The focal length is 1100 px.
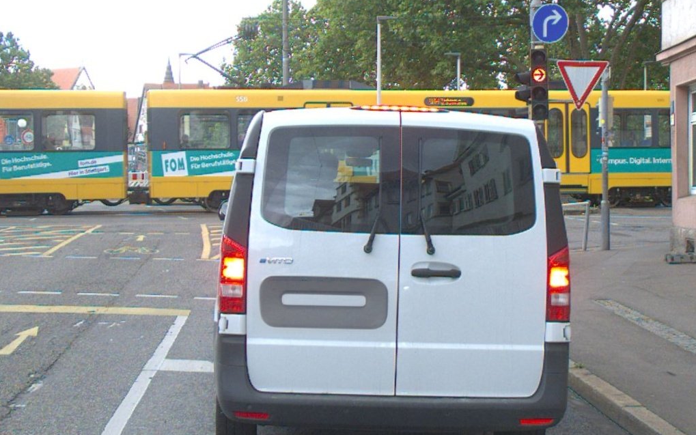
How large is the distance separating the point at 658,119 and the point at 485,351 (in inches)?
1276

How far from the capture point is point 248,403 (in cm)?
539

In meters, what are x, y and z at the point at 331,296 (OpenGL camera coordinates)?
(-0.08, -0.37, -5.44)

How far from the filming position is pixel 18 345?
9560mm

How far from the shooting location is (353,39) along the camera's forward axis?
48.3 m

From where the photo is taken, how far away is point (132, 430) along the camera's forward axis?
673 cm

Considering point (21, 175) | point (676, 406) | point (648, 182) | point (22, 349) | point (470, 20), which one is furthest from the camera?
point (470, 20)

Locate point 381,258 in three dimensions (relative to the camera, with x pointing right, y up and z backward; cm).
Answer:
(16, -19, -543)

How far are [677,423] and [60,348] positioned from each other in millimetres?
5282

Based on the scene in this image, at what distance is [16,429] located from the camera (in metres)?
6.67

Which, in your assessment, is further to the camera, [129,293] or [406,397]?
[129,293]

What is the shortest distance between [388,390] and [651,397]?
275cm

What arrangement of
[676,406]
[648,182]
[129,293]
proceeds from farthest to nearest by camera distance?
[648,182] > [129,293] > [676,406]

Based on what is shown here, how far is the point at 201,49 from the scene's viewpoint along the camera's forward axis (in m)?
33.3

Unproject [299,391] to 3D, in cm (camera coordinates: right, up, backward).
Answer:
(-24, -81, -542)

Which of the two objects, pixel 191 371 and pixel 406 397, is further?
pixel 191 371

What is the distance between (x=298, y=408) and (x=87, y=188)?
2701 cm

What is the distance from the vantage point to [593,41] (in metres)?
51.3

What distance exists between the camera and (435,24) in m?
41.9

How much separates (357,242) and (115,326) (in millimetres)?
6057

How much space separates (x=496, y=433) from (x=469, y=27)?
3767 cm

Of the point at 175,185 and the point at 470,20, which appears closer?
the point at 175,185

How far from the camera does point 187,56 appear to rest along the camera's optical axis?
1298 inches
